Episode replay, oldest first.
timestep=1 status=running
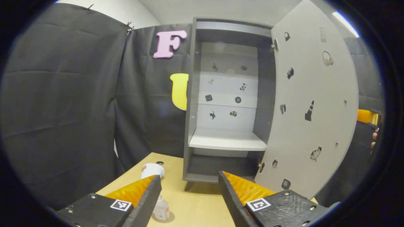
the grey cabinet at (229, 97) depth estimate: 0.77 m
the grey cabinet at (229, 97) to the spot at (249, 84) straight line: 0.16 m
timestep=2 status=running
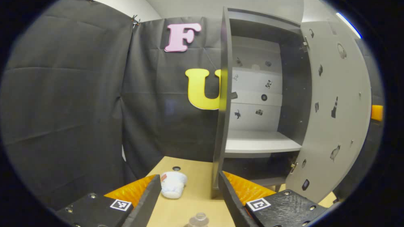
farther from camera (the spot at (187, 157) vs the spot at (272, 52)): the spot at (187, 157)
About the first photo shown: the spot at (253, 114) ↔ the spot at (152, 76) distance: 0.83 m
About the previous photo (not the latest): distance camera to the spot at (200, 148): 0.81 m
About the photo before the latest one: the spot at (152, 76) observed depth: 0.96 m
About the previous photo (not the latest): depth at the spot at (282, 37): 0.34 m
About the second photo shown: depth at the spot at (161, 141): 0.93 m
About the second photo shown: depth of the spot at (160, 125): 0.91 m
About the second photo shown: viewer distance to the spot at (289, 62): 0.53 m
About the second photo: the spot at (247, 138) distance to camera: 0.56 m
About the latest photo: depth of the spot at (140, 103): 0.87 m
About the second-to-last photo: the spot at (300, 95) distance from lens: 0.30 m
